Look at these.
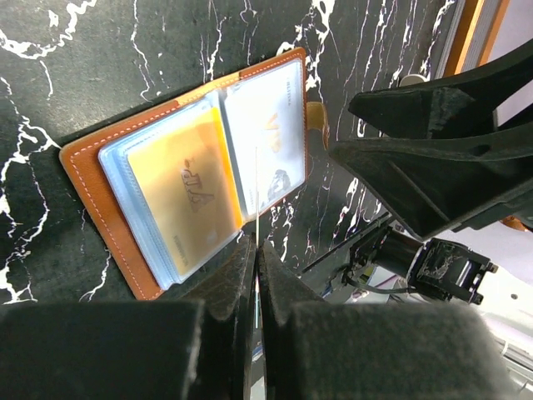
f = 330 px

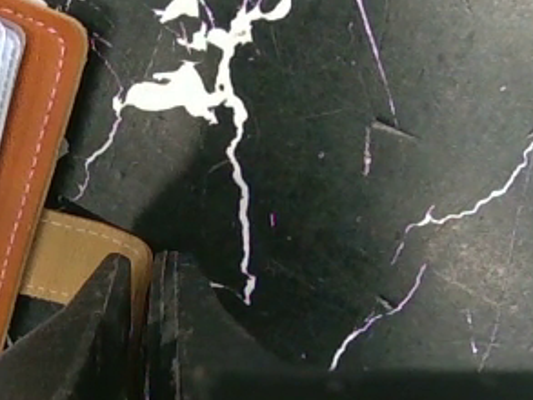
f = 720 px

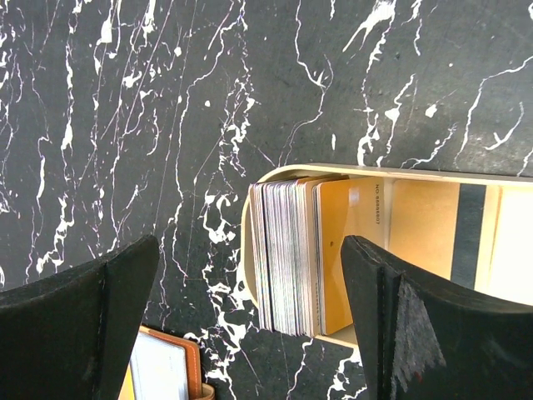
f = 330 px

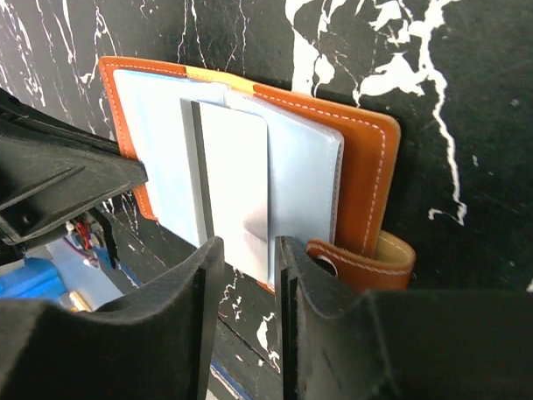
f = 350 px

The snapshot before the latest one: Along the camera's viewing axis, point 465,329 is sixty-one millimetres out.
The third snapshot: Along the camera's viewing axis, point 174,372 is two hundred ninety-three millimetres out.
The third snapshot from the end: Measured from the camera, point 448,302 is one hundred fifty millimetres away.
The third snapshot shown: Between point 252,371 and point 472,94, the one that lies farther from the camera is point 252,371.
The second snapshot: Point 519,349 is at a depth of one hundred fifty-two millimetres.
